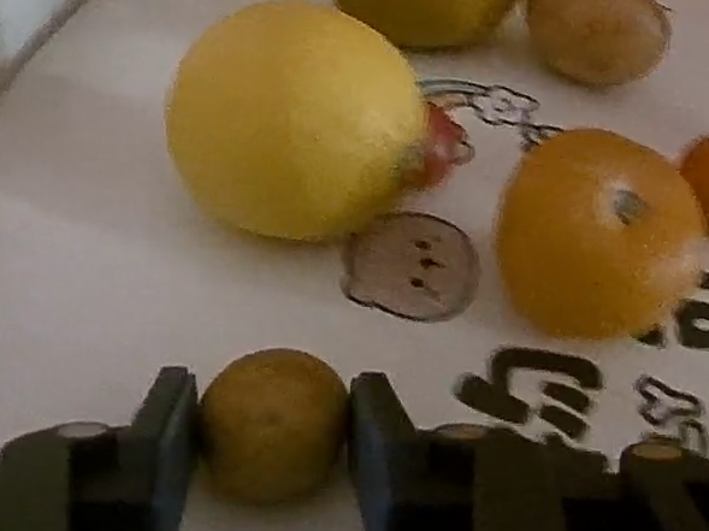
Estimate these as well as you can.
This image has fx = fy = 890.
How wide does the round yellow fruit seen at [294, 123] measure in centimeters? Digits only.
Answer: 5.8
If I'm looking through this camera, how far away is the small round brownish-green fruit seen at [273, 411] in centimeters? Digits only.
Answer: 13.7
